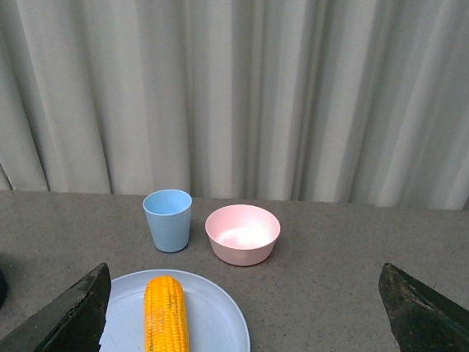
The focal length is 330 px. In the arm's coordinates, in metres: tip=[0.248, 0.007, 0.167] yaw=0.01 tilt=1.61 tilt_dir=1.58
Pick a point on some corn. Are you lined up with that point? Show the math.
Corn: at (166, 332)
Spot straight below the gripper: below the picture
Offset right in the picture ≈ -0.061 m
Offset up in the picture ≈ 0.160 m
Picture right, in the arm's axes = (cos(yaw), sin(yaw)) = (cos(0.01), sin(0.01)) = (1.000, 0.010)
Picture up, in the arm's axes = (-sin(yaw), cos(yaw)) = (-0.010, 1.000)
Move = offset right × picture right + offset up × picture up = -0.061 × (1.000, 0.010) + 0.160 × (-0.010, 1.000) = (-0.063, 0.159) m
Goal = tip + move = (0.248, 0.007) + (-0.063, 0.159) = (0.185, 0.166) m
Length of the move = √((-0.063)² + 0.159²) = 0.171 m
Lined up (within 0.02 m)? 0.171 ≥ 0.02, so no
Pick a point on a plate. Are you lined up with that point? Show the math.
Plate: at (223, 334)
Spot straight below the gripper: below the picture
Offset right in the picture ≈ -0.001 m
Offset up in the picture ≈ 0.191 m
Picture right, in the arm's axes = (cos(yaw), sin(yaw)) = (cos(0.01), sin(0.01)) = (1.000, 0.010)
Picture up, in the arm's axes = (-sin(yaw), cos(yaw)) = (-0.010, 1.000)
Move = offset right × picture right + offset up × picture up = -0.001 × (1.000, 0.010) + 0.191 × (-0.010, 1.000) = (-0.003, 0.191) m
Goal = tip + move = (0.248, 0.007) + (-0.003, 0.191) = (0.245, 0.198) m
Length of the move = √((-0.003)² + 0.191²) = 0.191 m
Lined up (within 0.02 m)? 0.191 ≥ 0.02, so no
